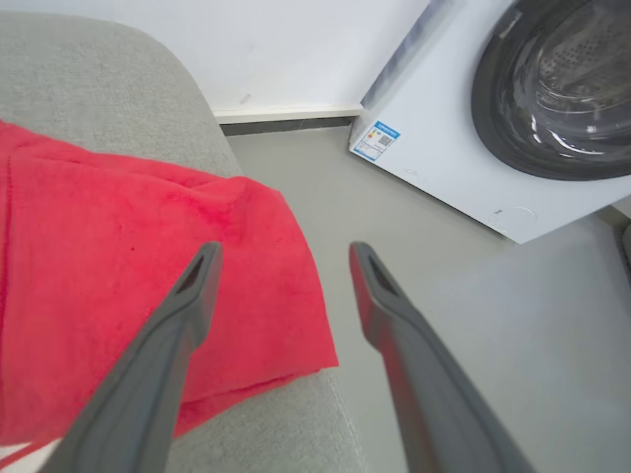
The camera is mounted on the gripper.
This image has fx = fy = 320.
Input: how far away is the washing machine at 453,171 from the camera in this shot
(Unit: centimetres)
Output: 86.8 cm.
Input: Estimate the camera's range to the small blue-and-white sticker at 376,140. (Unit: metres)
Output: 0.874 m.
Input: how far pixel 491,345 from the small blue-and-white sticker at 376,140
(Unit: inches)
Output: 22.1 in.
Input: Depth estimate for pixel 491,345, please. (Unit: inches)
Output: 29.6 in.
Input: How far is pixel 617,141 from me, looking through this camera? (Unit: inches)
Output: 24.6 in.
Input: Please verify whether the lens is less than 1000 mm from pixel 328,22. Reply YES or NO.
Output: YES.
